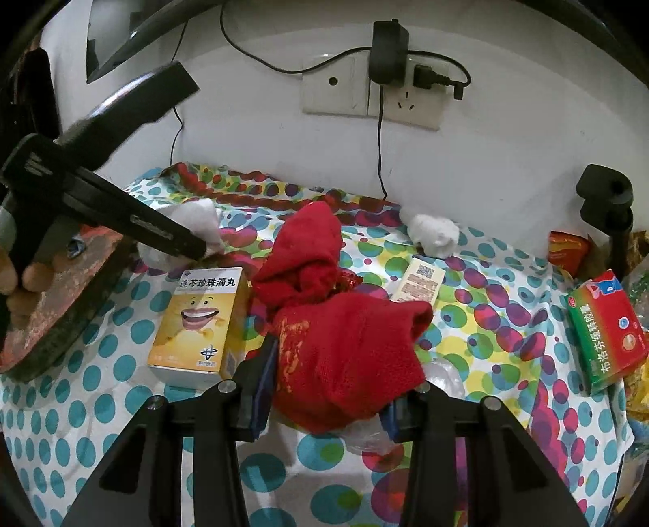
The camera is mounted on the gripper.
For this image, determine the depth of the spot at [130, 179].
Roughly 0.510 meters
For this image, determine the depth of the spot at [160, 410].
Roughly 0.056 meters
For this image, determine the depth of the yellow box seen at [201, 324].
Roughly 0.138 meters
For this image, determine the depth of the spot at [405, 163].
Roughly 0.271 meters
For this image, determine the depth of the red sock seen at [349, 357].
Roughly 0.086 meters
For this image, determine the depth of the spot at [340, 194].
Roughly 0.325 meters
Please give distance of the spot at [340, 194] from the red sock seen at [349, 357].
Roughly 0.276 meters
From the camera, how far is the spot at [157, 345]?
Roughly 0.125 meters
